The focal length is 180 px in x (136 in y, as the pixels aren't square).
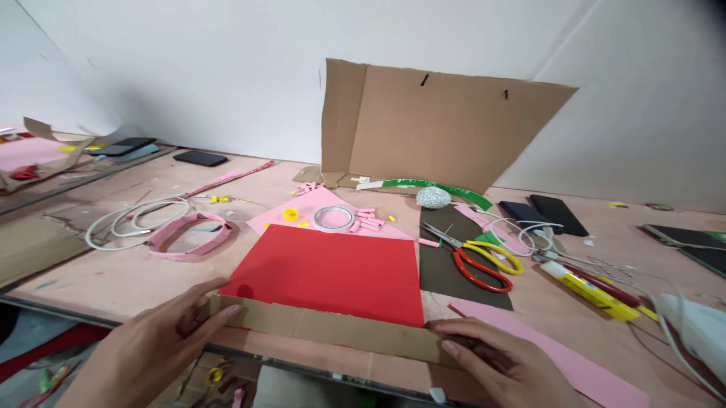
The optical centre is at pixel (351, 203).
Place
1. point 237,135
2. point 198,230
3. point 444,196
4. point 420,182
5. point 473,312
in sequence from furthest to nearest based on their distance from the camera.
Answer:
point 237,135, point 420,182, point 444,196, point 198,230, point 473,312

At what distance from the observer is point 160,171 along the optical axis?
1.734 ft

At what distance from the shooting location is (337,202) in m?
0.444

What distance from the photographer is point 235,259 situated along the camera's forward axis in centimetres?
31.6

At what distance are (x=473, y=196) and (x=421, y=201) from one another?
0.541 ft

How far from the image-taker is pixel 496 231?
1.385ft

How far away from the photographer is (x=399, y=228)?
0.400 meters

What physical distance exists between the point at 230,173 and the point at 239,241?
12.71 inches

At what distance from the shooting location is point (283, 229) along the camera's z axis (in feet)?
1.248

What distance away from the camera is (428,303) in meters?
0.276

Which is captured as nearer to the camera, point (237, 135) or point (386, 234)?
point (386, 234)

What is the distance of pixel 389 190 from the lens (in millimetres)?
512

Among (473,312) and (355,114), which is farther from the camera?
(355,114)

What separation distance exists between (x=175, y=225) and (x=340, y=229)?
331 mm

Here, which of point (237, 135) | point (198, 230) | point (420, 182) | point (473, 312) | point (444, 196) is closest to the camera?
point (473, 312)

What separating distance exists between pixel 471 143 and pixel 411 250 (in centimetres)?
36.9

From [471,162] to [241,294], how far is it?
612 millimetres

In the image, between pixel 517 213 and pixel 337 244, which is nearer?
pixel 337 244

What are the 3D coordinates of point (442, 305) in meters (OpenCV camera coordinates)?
(0.140, 0.207, 0.275)

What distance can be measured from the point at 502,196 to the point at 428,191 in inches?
11.41

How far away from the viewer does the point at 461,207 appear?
0.483 m

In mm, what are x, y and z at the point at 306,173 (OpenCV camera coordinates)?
(-140, -121, 554)

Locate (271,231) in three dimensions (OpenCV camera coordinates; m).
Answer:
(-0.165, 0.079, 0.372)
